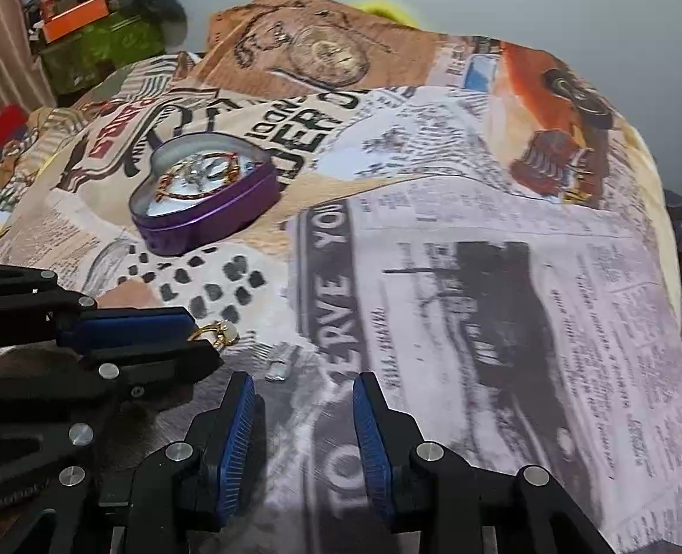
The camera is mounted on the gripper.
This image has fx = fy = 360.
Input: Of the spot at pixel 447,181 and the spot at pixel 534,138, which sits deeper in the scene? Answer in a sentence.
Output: The spot at pixel 534,138 is farther.
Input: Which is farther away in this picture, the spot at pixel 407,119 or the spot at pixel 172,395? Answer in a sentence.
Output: The more distant is the spot at pixel 407,119.
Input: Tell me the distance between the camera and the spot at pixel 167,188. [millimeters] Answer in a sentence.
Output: It's about 231 mm away.
